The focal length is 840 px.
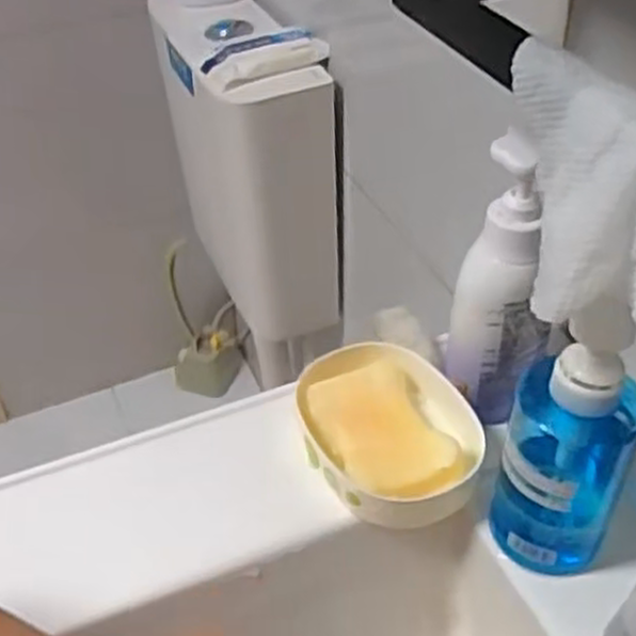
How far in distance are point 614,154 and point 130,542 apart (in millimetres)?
385

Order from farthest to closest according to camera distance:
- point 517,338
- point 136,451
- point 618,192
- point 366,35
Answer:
1. point 366,35
2. point 136,451
3. point 517,338
4. point 618,192

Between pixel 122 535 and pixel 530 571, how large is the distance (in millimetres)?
261

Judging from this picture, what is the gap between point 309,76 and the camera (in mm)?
909

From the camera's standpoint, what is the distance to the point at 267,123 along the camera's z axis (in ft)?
3.163

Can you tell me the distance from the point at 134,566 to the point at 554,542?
0.259 m

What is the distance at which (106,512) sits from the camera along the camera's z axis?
56.4cm

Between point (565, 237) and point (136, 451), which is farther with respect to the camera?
point (136, 451)

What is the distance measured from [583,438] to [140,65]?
3.838 ft

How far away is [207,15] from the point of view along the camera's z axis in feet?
3.539

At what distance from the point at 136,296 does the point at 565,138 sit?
4.843 ft

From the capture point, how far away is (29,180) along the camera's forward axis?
1658 mm

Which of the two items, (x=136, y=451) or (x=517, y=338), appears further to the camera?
(x=136, y=451)

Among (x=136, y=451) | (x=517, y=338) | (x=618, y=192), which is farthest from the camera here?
(x=136, y=451)

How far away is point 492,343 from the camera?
0.546 metres

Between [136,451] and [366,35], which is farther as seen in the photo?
[366,35]

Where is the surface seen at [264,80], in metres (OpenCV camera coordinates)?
(-0.058, -0.258, 0.894)

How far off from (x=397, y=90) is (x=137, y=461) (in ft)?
1.673

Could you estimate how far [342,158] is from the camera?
942 mm

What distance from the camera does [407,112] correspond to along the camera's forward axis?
90.7 centimetres

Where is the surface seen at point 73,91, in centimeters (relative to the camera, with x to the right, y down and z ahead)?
(-45.1, -42.0, 151.2)

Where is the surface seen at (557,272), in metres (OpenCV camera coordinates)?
(0.100, -0.020, 0.354)

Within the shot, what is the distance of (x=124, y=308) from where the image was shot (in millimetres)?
1772
